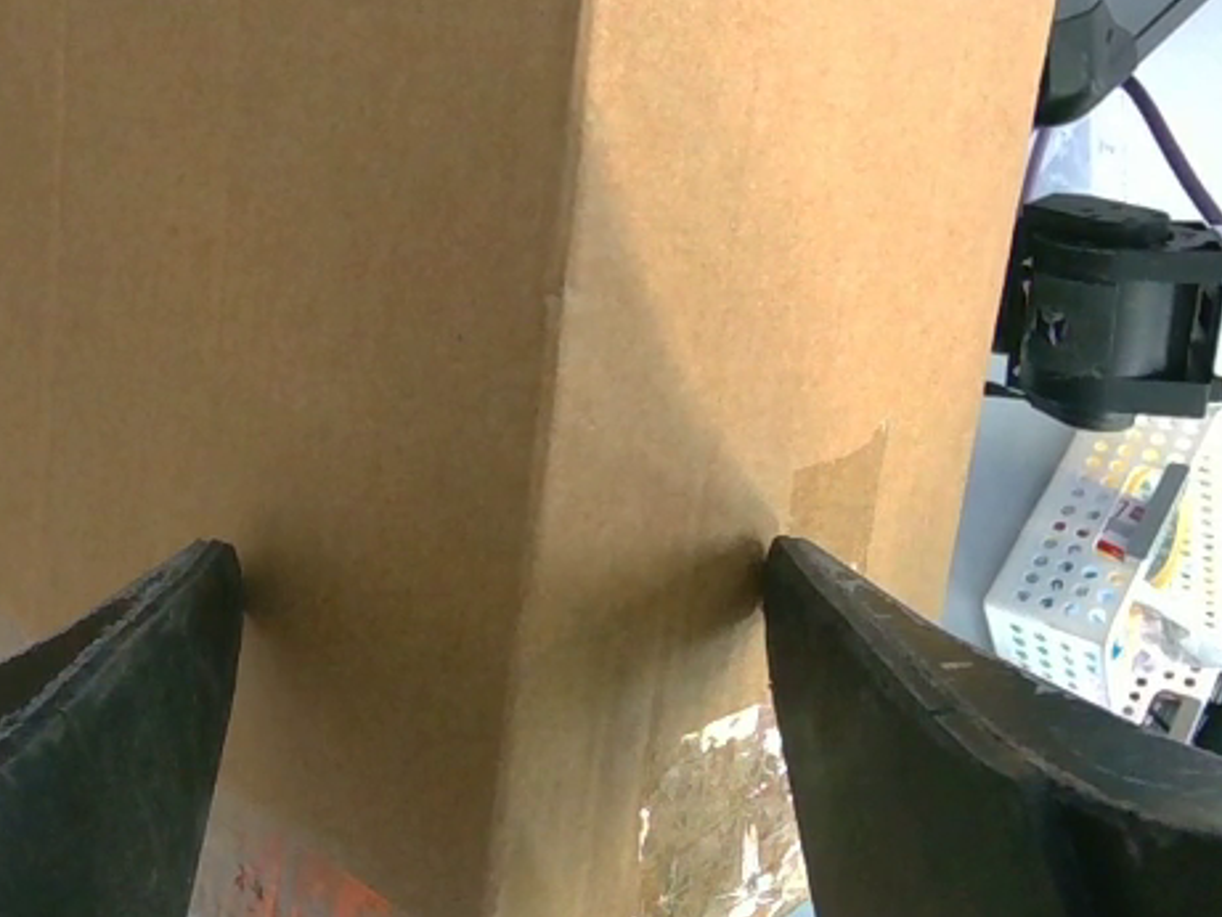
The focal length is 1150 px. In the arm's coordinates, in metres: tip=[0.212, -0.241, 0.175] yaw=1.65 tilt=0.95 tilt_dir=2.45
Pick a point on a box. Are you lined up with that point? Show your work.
Box: pixel (465, 96)
Where the gripper would land if lowered vertically: (496, 554)
Gap right in the image ≈ -0.015 m
Gap up in the image ≈ 0.056 m
Image right, in the arm's axes = (cos(yaw), sin(yaw)) = (cos(1.65), sin(1.65)) = (-0.079, 0.997)
Image up, in the arm's axes = (-sin(yaw), cos(yaw)) = (-0.997, -0.079)
Move = gap right × image right + gap up × image up = -0.015 × (-0.079, 0.997) + 0.056 × (-0.997, -0.079) = (-0.055, -0.019) m
Target = tip + move = (0.212, -0.241) + (-0.055, -0.019) = (0.157, -0.260) m
Distance to move = √((-0.055)² + (-0.019)²) = 0.058 m
Lined up (within 0.02 m)? 0.058 ≥ 0.02, so no
